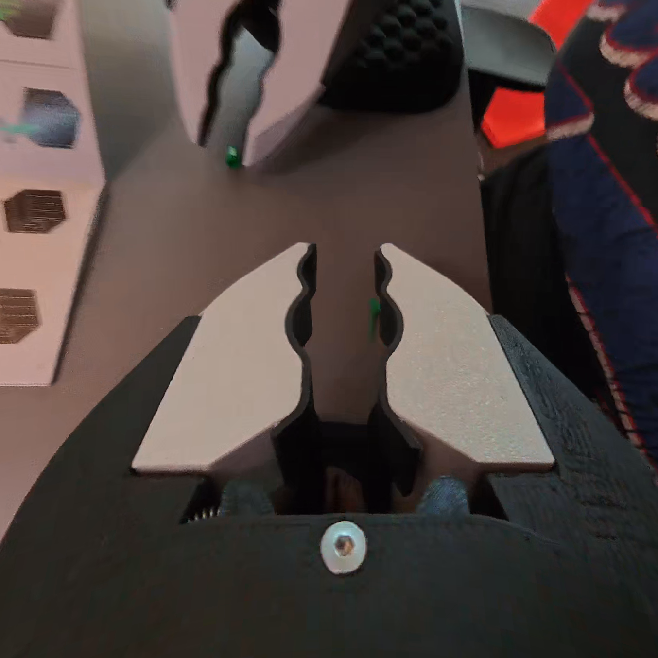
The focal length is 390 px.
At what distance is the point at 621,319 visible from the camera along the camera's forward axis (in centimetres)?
12.0

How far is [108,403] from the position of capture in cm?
7.8

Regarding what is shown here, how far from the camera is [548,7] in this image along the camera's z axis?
2.873 feet

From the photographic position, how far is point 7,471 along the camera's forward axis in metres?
0.165

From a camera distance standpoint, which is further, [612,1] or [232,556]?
[612,1]

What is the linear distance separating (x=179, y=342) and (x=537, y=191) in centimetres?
20.6

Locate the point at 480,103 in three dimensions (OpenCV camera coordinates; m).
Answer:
(0.167, -0.249, 0.391)

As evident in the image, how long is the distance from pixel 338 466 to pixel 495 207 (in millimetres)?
173

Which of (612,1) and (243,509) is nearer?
(243,509)

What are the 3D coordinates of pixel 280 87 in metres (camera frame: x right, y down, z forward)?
(-0.022, -0.111, 0.166)

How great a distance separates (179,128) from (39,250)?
0.095 metres

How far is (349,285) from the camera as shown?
198 mm

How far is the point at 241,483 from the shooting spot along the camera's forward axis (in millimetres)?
64

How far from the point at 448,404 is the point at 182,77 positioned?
0.593 feet

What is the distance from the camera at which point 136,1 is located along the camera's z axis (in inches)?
9.26

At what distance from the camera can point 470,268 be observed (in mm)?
208

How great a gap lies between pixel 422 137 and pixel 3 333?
9.34 inches

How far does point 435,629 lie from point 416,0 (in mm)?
317

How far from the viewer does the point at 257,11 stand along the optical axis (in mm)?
169

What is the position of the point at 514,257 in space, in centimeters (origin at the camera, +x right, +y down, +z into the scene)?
(10.1, -4.0, 20.4)

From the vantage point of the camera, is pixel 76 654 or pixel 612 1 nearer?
pixel 76 654
